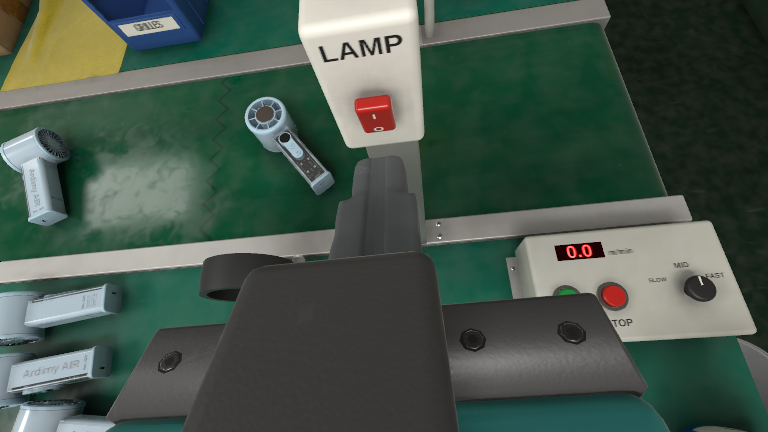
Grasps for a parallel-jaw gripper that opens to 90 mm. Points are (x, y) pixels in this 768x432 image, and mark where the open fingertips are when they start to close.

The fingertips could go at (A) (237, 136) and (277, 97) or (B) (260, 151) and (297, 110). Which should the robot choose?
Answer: B

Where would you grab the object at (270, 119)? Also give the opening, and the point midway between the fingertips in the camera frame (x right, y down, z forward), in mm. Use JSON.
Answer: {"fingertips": [[278, 160], [305, 135]], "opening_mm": 55, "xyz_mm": [-137, -102, 530]}

